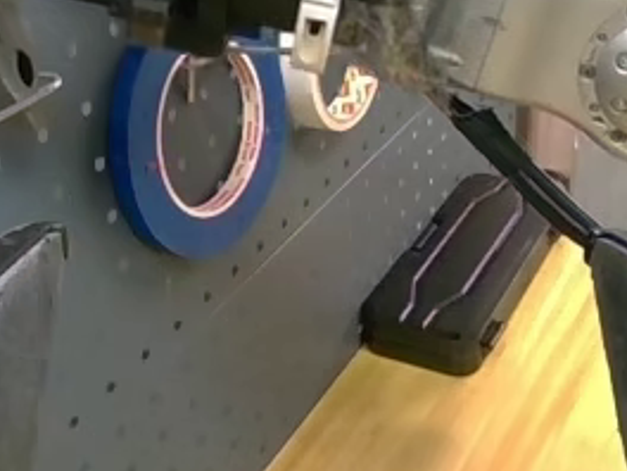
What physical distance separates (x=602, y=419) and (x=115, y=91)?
350 millimetres

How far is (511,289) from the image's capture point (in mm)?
633

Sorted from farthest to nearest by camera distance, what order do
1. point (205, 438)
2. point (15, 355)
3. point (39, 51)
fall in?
point (205, 438)
point (39, 51)
point (15, 355)

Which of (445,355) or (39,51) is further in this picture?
(445,355)

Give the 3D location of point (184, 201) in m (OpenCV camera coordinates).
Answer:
(-0.059, -0.016, 0.420)

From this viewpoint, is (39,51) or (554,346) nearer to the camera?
(39,51)

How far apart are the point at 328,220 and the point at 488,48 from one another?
0.300m

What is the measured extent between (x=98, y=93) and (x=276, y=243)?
16.2cm

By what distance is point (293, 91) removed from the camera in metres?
0.457

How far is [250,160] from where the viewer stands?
44.6 cm

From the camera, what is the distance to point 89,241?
374 mm

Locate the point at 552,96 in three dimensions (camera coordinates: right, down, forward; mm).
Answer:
(64, -38, 257)

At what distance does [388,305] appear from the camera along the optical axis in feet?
2.005

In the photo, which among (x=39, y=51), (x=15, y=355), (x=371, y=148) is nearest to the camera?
(x=15, y=355)

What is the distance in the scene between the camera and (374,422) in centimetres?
56.9

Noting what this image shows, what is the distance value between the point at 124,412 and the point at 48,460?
4.5cm

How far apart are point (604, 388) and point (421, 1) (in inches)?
15.40

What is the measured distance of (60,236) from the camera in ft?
0.412

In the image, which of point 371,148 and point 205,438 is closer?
point 205,438

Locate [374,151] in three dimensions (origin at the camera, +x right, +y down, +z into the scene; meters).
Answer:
(0.036, -0.052, 0.582)

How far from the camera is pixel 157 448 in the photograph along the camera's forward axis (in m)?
0.440

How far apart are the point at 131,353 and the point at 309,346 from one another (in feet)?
0.536

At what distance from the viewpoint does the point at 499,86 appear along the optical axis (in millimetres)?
260
